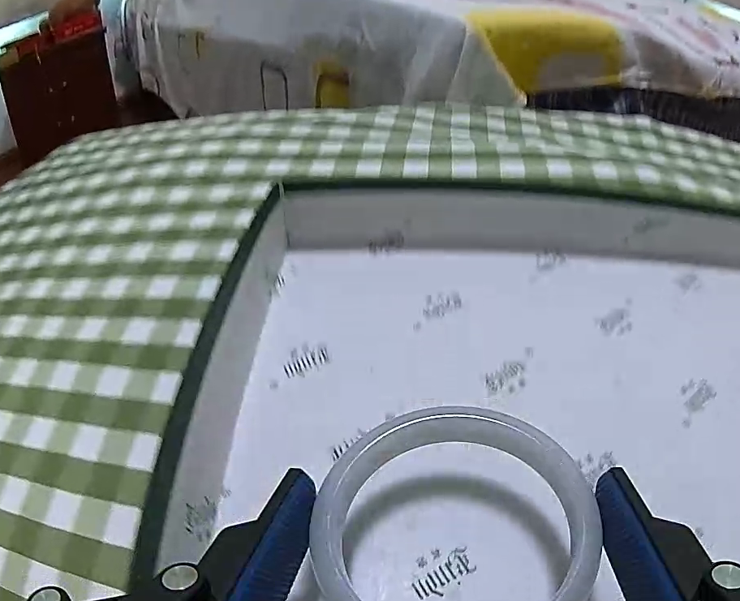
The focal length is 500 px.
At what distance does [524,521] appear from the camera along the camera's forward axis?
130 mm

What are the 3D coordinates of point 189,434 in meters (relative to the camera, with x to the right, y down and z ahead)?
(-0.052, 0.036, 0.131)

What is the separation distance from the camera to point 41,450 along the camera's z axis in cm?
16.0

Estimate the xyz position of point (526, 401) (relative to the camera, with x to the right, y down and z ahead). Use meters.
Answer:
(0.053, 0.034, 0.164)

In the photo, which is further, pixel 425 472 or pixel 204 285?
pixel 204 285

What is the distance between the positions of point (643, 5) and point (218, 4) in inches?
34.28

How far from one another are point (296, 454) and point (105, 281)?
15.1 cm

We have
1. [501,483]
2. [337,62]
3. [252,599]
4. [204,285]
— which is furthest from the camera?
[337,62]

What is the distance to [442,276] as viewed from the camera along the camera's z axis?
21.4 cm

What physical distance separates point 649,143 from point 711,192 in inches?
5.10

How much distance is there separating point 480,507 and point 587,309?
0.336 feet

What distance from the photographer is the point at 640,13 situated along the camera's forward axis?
0.71 meters

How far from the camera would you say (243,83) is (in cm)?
82.0

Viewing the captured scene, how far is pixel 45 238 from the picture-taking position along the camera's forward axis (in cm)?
27.7

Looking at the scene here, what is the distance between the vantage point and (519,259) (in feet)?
0.72

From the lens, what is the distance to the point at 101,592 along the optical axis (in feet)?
0.39

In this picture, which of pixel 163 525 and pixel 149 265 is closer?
pixel 163 525

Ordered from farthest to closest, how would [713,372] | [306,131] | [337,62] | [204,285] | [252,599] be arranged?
[337,62] → [306,131] → [204,285] → [713,372] → [252,599]

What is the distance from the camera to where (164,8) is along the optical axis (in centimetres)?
119.7

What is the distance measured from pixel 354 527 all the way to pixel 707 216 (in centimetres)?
21.4

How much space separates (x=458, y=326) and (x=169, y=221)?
0.18 m

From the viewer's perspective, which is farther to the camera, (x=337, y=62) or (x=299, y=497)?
(x=337, y=62)

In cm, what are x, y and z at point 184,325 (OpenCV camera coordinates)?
(-8.0, 0.9, 20.4)
